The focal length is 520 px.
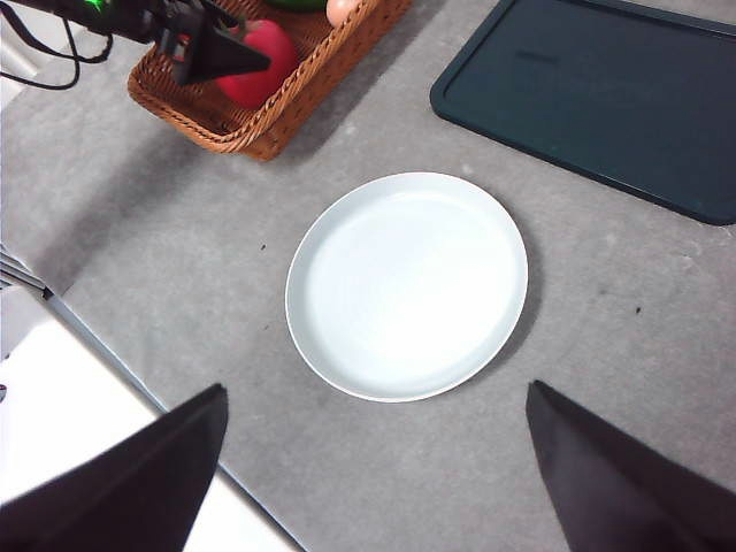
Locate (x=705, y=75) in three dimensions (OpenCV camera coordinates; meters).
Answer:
(0.249, -0.151, 0.394)

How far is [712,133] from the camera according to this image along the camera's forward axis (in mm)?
373

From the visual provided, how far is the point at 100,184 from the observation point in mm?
565

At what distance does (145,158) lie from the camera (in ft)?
1.839

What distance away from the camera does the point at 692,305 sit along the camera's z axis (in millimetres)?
335

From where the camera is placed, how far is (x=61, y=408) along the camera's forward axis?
0.454 metres

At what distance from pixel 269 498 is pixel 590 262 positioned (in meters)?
0.281

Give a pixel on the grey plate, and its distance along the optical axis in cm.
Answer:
(408, 283), 39.9 cm

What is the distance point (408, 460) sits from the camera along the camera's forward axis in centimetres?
34.9

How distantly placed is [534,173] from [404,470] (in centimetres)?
24.4

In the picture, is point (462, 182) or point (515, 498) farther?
point (462, 182)

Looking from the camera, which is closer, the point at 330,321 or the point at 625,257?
the point at 625,257

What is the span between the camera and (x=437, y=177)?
1.355 ft

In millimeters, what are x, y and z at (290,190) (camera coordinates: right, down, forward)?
(-80, -78, 479)

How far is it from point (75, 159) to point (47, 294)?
0.554 feet

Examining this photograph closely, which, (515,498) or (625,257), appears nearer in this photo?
(515,498)

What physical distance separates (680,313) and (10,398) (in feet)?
1.821

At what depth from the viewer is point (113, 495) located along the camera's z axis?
7.8 cm
